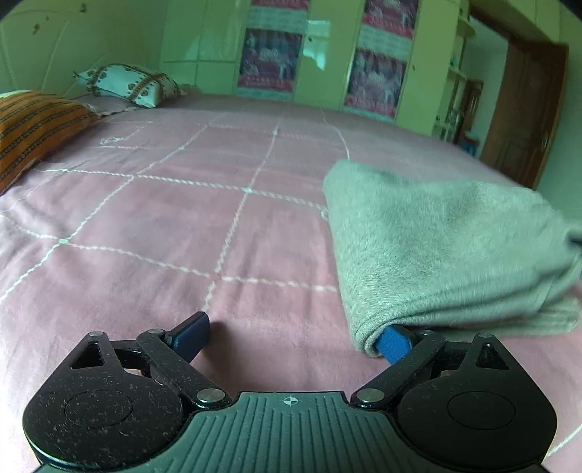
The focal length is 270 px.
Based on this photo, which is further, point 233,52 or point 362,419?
point 233,52

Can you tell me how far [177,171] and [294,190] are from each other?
155mm

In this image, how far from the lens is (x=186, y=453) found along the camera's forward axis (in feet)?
0.13

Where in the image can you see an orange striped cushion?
[32,127]

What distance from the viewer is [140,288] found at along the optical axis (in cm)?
15.6

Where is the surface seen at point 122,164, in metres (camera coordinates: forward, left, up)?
(0.325, 0.245, 0.127)

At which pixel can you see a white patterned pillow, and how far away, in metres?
(127, 84), 0.650 metres

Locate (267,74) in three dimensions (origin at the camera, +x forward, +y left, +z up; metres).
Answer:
(1.558, 0.164, 1.197)

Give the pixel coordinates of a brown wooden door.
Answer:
(524, 112)

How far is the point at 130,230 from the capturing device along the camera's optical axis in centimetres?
20.5

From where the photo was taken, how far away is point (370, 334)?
0.13 m

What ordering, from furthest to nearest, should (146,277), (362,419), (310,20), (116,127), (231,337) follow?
(310,20)
(116,127)
(146,277)
(231,337)
(362,419)

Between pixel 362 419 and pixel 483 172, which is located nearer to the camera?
pixel 362 419

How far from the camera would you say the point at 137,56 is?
1.09m

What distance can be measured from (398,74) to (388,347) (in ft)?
6.72

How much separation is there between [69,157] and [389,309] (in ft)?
1.70

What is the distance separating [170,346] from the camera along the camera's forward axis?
0.306 ft

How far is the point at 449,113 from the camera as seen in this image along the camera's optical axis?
1.99m

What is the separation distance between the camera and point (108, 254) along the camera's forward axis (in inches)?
6.87

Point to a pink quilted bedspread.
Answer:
(152, 226)

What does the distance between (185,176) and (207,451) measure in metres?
0.32
